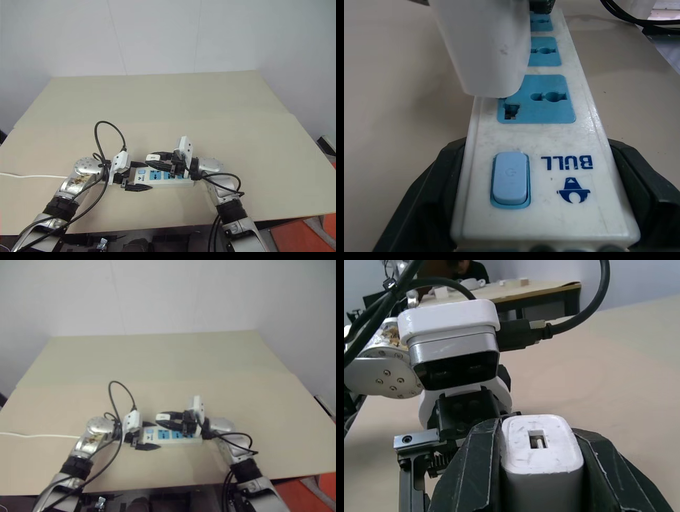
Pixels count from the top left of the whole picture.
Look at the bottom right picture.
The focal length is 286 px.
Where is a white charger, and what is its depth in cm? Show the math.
Pixel: (542, 478)
Opposite edges: (503, 490), (581, 490)
Apparent size = 581 − 503 = 78 px
Actual size ≈ 2.0 cm
Depth = focal length × actual size ÷ apparent size = 286 × 2.0 ÷ 78 = 7.3 cm
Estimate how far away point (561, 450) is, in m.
0.077
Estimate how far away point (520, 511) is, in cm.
7.4
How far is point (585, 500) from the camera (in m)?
0.075
